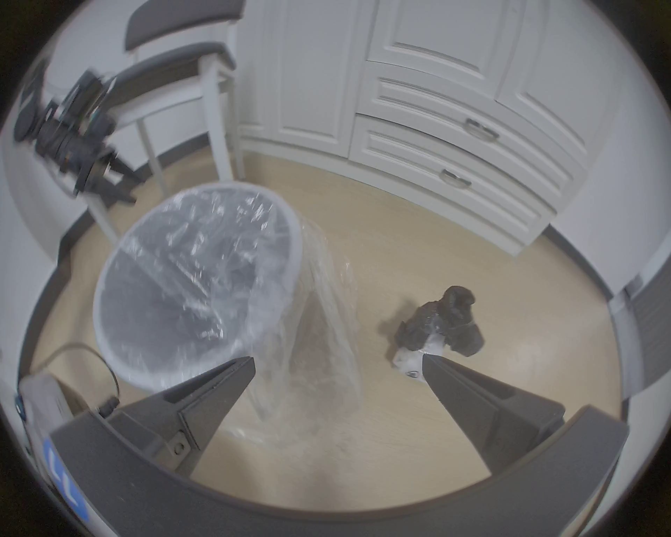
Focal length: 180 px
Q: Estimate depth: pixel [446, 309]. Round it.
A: Roughly 25 centimeters from the viewpoint.
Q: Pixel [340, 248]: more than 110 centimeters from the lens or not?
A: No
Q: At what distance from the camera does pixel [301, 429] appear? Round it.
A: Approximately 24 centimeters.
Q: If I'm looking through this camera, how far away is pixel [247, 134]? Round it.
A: It's about 75 centimeters away.
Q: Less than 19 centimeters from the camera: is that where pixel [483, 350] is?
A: No
